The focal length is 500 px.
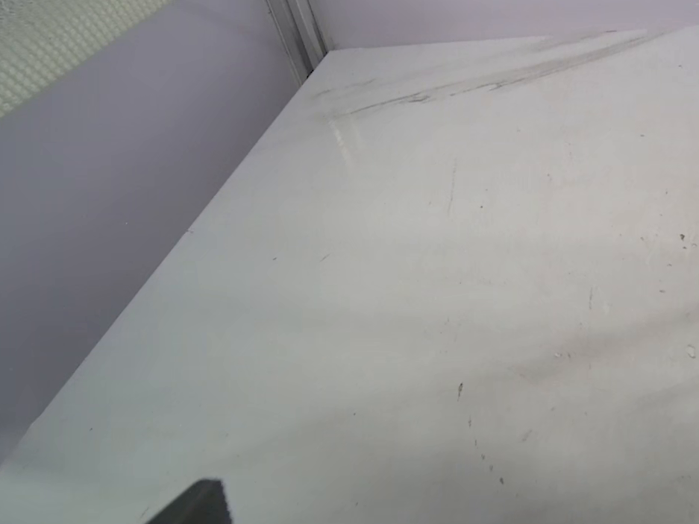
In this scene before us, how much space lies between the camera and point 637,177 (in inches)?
9.88

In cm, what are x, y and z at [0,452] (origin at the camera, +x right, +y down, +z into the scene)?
(-17.2, 9.0, 32.4)

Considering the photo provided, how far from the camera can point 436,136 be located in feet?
1.128

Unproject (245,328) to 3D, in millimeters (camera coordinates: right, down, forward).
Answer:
(-49, 31, 285)

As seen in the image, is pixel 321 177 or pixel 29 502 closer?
pixel 29 502

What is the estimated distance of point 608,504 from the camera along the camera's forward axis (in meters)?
0.162

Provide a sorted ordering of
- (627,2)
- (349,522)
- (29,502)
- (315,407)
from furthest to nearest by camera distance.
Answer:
(627,2) → (29,502) → (315,407) → (349,522)

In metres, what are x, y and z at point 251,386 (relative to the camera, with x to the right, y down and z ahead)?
(-0.041, 0.053, 0.257)

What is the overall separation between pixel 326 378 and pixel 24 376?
0.182m

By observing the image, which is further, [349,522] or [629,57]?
[629,57]

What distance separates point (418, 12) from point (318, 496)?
0.390 m

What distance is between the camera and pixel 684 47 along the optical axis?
1.038ft

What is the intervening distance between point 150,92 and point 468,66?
0.229 m

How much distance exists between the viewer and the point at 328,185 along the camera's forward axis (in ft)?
1.132

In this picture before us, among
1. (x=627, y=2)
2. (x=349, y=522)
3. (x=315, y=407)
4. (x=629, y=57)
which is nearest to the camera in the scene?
(x=349, y=522)

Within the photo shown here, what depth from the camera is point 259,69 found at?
1.527 ft

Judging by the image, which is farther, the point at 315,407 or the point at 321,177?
the point at 321,177

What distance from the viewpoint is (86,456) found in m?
0.267

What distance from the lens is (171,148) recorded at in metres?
0.397

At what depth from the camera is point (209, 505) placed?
0.099m

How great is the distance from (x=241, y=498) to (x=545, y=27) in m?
0.394

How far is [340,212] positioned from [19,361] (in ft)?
0.598

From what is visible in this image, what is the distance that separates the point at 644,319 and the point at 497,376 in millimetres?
69
